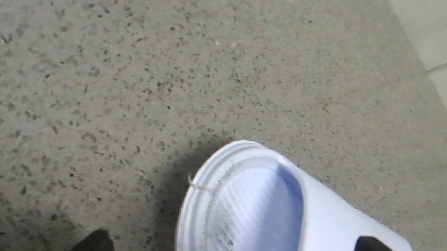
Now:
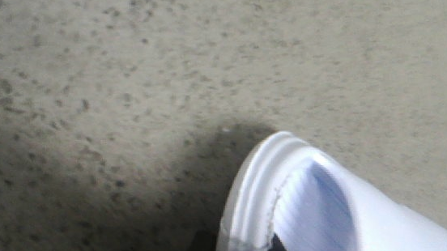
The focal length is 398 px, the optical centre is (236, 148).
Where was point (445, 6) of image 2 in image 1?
[383, 68]
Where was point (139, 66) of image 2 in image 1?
[167, 125]
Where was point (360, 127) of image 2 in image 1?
[332, 163]
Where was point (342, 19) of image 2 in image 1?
[301, 85]
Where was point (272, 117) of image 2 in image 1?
hidden
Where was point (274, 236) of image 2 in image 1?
moved
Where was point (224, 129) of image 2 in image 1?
hidden
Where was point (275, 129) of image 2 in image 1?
hidden
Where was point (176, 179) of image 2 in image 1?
hidden
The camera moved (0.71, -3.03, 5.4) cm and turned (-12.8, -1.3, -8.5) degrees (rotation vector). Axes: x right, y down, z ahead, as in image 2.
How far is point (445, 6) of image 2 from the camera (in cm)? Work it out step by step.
In image 1: (383, 68)
Lens distortion: small
Corrected for the turn = (383, 68) rotated by (12.8, 1.3, 8.5) degrees = (422, -5)
Shift in x = 422 − 445 = -23 px
Pixels from centre = 422 − 236 = 186 px
Depth = (focal length × move right − pixels from centre × move ahead) / shift = (398 × 0.71 − 186 × 5.4) / (-23) = (282.58 − 1004.4) / (-23) = -721.82 / (-23) = 31.4 cm
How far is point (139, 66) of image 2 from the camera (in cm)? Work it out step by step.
In image 1: (167, 125)
Lens distortion: small
Corrected for the turn = (167, 125) rotated by (12.8, 1.3, 8.5) degrees = (185, 24)
Shift in x = 185 − 139 = 46 px
Pixels from centre = 185 − 236 = -51 px
Depth = (focal length × move right − pixels from centre × move ahead) / shift = (398 × 0.71 − (-51) × 5.4) / 46 = (282.58 − (-275.4)) / 46 = 557.98 / 46 = 12.1 cm
